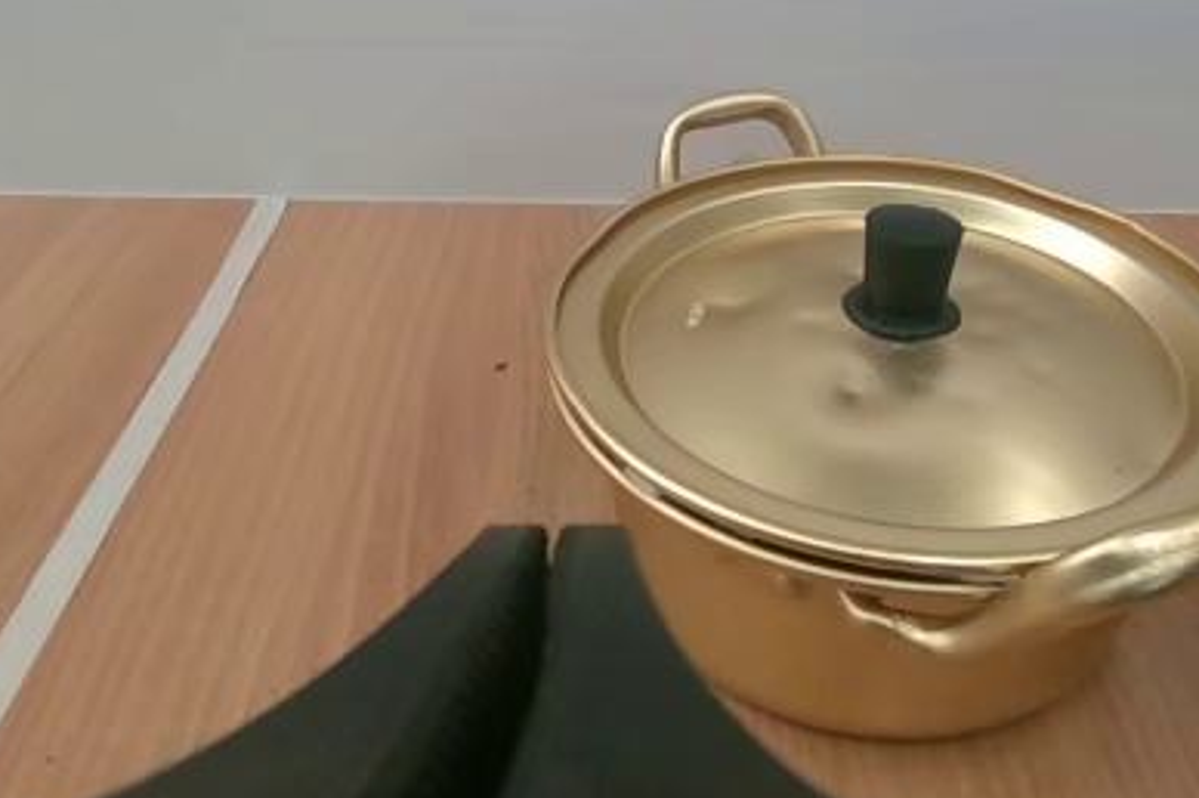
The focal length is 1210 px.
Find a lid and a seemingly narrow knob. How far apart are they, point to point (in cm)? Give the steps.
Lid: at (1005, 403), depth ≈ 25.8 cm
Seemingly narrow knob: at (903, 273), depth ≈ 27.0 cm
Offset across the image ≈ 3.4 cm
Depth offset = 27.0 - 25.8 = 1.2 cm
Straight-line distance = √(offset across the image² + depth offset²) = √(3.4² + 1.2²) = 3.6 cm
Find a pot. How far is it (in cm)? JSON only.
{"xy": [851, 657], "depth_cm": 24.5}
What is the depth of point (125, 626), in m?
0.294
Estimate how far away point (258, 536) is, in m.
0.322
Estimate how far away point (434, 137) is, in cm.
48.0
